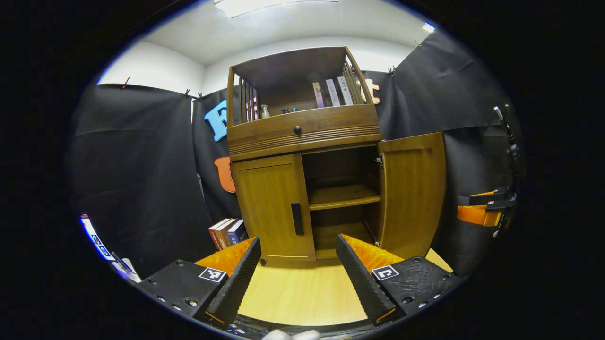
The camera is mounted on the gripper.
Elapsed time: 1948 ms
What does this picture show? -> A fisheye view past two gripper jaws shows a brown wooden cabinet with its right door open, set against black curtains with books and colourful letters nearby.
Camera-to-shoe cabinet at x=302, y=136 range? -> 0.478 m
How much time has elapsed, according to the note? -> The elapsed time is 1948 ms.
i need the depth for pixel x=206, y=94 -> 1.046 m
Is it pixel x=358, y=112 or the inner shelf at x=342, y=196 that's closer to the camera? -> Pixel x=358, y=112
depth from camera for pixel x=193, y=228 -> 0.824 m
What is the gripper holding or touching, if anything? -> Nothing that can be seen
